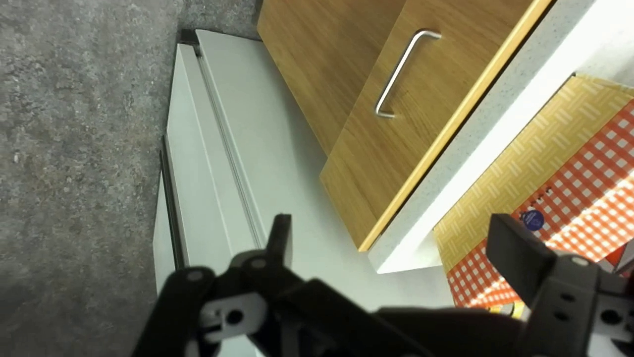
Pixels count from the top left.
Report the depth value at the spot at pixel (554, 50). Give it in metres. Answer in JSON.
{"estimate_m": 0.293}

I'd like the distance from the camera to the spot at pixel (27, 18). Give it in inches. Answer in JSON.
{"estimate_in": 36.2}

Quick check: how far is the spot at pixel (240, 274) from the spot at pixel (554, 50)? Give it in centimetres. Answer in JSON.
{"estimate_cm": 31.0}

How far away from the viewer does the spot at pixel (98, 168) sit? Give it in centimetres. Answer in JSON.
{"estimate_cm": 128.1}

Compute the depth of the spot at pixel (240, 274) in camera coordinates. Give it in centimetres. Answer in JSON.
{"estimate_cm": 11.3}

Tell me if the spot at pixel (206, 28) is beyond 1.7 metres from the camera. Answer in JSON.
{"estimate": false}

